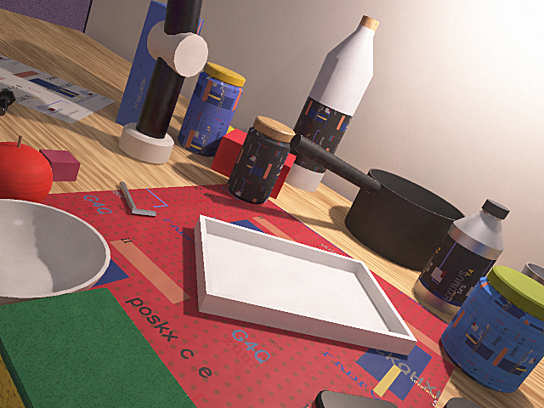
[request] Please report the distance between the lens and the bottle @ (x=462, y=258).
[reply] The camera is 54.2 cm from the bottle @ (x=462, y=258).
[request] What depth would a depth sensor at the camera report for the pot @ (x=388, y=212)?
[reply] 64.2 cm or so.
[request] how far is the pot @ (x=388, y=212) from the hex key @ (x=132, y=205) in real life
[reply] I'd say 36.9 cm.
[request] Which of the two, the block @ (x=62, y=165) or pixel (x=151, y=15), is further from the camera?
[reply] Pixel (x=151, y=15) sits farther back.
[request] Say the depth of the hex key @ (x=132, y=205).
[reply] About 46.6 cm.
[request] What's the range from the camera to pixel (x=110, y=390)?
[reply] I'd say 21.5 cm.
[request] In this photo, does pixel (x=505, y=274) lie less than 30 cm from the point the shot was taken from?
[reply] nope
